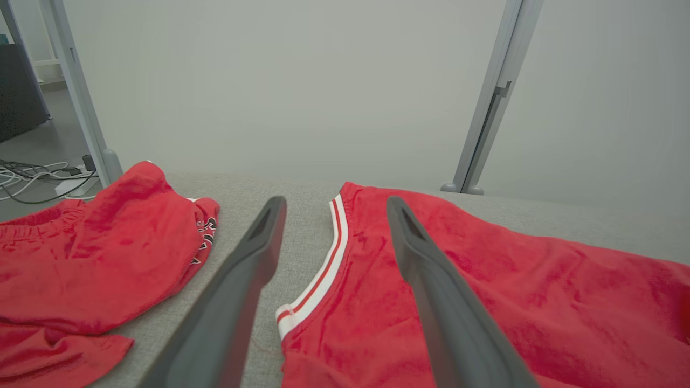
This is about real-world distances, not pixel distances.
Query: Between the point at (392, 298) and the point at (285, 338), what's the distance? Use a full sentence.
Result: The 3D distance between the point at (392, 298) and the point at (285, 338) comes to 8.4 cm.
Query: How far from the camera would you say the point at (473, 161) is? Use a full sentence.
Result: The distance between the lens and the point at (473, 161) is 67.5 cm.
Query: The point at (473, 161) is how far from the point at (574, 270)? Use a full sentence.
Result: Taking depth into account, the point at (574, 270) and the point at (473, 161) are 48.2 cm apart.
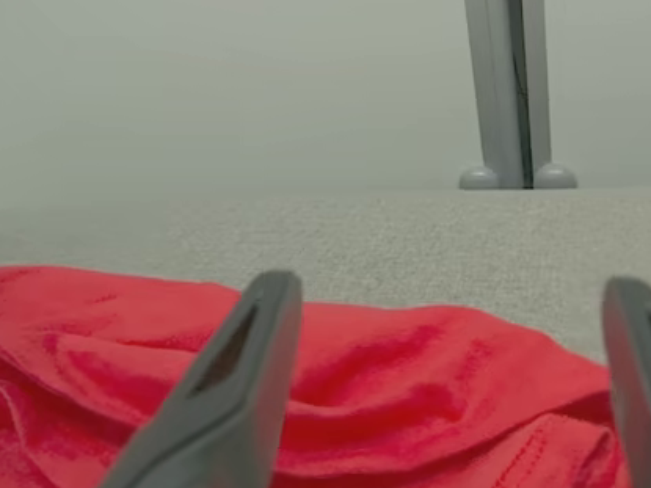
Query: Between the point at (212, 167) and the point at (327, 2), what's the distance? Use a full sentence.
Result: The 3D distance between the point at (212, 167) and the point at (327, 2) comes to 21.5 cm.
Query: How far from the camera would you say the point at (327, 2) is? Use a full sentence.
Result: The distance between the lens and the point at (327, 2) is 66.9 cm.
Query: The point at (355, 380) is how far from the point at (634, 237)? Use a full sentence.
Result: Taking depth into account, the point at (634, 237) and the point at (355, 380) are 15.9 cm apart.
